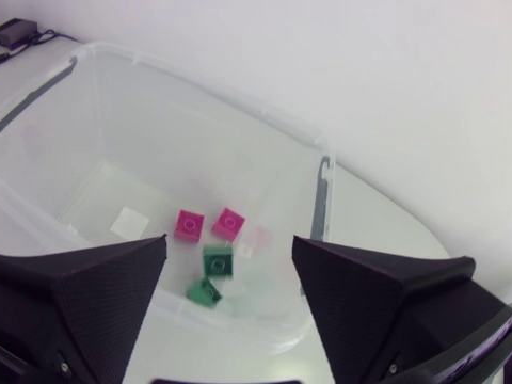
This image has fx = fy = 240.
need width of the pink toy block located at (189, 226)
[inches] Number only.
1.3
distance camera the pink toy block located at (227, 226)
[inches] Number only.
12.0
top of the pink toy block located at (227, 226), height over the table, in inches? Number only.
1.0
